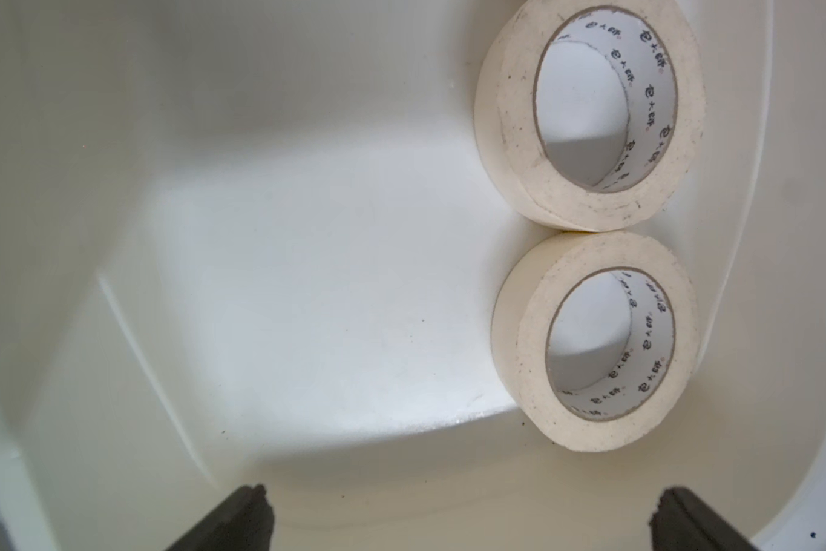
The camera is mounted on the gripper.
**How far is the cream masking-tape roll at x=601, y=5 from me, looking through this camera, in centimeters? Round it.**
About 19 centimetres.

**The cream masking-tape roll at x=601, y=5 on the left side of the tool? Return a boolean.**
False

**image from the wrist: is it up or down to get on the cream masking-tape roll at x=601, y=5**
Up.

